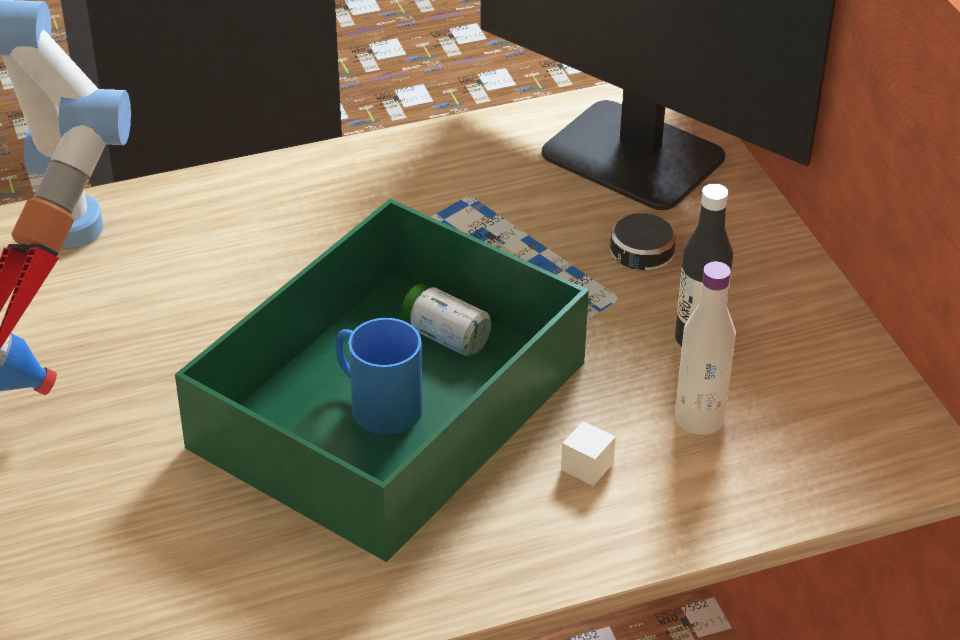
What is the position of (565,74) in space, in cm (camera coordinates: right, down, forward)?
(19.8, -56.7, 437.6)

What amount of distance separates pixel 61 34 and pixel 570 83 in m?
1.21

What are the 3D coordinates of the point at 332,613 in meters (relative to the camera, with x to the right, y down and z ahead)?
(-0.159, 0.317, 2.047)

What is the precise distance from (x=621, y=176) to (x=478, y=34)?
6.416ft

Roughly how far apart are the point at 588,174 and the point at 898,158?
1.625 feet

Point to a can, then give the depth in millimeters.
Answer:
(643,242), 2466 millimeters

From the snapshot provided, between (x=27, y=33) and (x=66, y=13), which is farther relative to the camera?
(x=66, y=13)

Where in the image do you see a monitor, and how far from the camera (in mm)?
[681,64], 2509 mm

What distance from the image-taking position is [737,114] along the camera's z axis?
2.50m

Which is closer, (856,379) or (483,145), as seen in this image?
(856,379)

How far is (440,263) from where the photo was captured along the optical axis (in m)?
2.40

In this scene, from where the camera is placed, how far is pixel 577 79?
14.307ft

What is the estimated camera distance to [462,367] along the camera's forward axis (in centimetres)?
233.3

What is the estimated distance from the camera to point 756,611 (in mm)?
3043

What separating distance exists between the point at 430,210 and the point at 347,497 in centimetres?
60.6

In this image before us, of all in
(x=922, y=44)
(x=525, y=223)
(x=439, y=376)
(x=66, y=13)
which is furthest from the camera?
(x=66, y=13)

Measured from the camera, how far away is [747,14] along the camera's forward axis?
2.40 m

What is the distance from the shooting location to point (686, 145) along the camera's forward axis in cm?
266.6

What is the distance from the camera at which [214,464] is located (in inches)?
86.98
